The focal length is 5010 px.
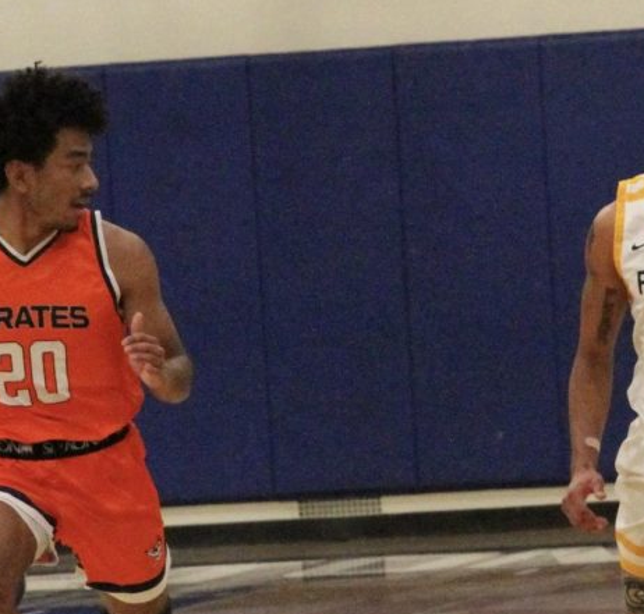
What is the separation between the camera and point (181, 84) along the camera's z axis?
26.2 m

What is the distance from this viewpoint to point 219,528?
2666cm

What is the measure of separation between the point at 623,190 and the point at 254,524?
1515 cm

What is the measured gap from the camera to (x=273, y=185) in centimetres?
2625

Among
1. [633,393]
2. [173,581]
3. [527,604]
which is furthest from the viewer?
[173,581]

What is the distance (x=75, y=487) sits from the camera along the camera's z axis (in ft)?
37.8

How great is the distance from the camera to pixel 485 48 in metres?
25.7

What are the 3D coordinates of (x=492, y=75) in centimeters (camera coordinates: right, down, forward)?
(88, -119, 2568)

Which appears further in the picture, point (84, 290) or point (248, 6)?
point (248, 6)

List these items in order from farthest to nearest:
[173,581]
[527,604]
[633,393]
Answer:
[173,581]
[527,604]
[633,393]

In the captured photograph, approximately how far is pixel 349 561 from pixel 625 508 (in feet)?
44.1

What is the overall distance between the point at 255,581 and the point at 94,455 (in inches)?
480

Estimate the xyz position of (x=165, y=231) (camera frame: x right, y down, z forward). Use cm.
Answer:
(-83, -40, 2641)

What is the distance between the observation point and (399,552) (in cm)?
2518

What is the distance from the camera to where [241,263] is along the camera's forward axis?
2634 centimetres

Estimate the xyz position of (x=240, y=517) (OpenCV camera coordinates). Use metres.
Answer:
(-0.43, 1.12, 26.64)

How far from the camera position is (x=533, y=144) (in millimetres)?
25658

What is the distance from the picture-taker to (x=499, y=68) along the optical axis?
25651 millimetres

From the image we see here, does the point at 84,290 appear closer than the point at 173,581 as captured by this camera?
Yes

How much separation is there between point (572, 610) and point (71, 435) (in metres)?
8.62

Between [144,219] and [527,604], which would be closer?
[527,604]

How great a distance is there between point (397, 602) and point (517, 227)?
466 centimetres

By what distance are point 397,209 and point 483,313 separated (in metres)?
0.71
